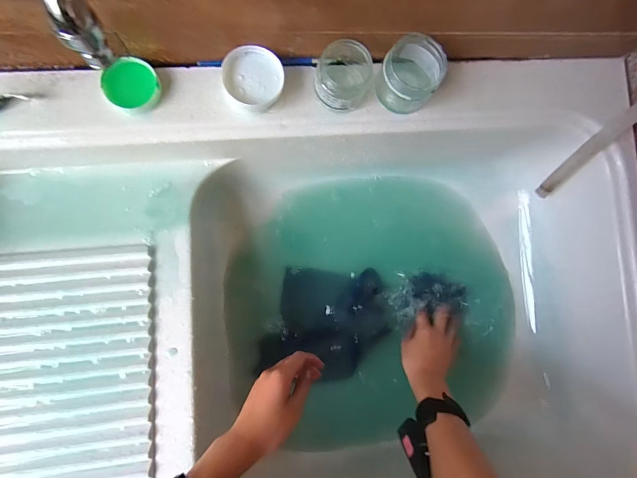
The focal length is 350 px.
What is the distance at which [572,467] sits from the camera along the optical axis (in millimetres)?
483

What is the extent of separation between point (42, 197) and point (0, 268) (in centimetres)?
9.7

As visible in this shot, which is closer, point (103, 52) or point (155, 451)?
point (103, 52)

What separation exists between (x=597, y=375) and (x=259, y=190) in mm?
542

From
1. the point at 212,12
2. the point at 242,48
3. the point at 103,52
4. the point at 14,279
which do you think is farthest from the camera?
the point at 14,279

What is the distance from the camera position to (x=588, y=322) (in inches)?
19.34

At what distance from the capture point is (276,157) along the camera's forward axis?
469 mm

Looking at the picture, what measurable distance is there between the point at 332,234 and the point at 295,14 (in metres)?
0.314

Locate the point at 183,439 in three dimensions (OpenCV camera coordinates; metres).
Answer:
(-0.155, 0.230, 0.404)

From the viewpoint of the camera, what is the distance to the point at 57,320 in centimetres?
41.2

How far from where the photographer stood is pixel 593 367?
0.485 metres

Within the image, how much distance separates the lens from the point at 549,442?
0.514 m

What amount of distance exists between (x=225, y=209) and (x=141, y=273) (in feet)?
0.505

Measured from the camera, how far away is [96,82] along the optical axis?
380mm

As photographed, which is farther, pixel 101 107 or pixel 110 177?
pixel 110 177

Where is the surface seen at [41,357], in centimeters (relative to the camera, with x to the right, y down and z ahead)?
(-31.7, 13.6, 40.3)

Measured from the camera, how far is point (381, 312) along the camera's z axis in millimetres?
572

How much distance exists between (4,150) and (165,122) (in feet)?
0.564

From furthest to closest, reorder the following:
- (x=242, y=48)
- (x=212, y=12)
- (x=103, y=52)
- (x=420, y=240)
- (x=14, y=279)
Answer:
(x=420, y=240)
(x=14, y=279)
(x=242, y=48)
(x=212, y=12)
(x=103, y=52)

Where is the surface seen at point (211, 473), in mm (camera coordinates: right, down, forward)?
(-99, 217, 325)

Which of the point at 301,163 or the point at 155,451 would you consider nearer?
the point at 155,451

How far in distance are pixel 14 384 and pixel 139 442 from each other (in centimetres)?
15.4

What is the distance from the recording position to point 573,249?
50.0 centimetres
